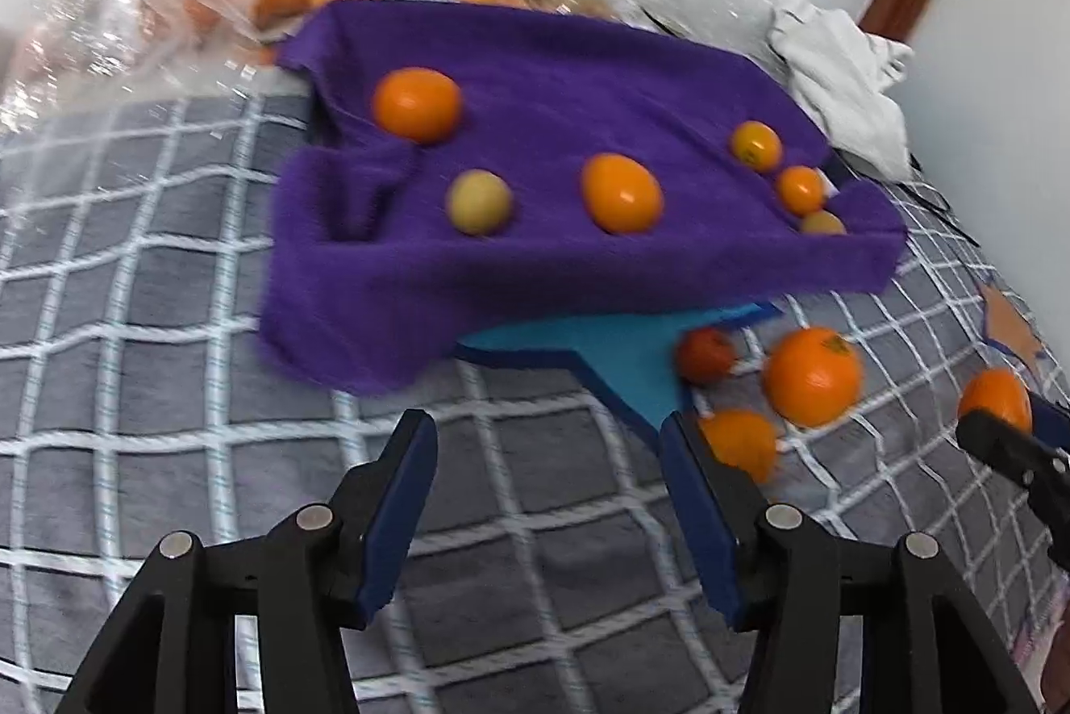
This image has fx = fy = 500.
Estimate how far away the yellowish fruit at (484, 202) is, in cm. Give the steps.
Physical size ≈ 2.6 cm
Edges: (446, 202), (513, 202)
Size in pixels = 513 - 446 = 67 px
Depth = focal length × physical size / size in pixels = 500 × 2.6 / 67 = 19.4 cm
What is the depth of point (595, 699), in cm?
10.3
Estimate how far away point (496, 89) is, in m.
0.27
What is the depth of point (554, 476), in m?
0.15
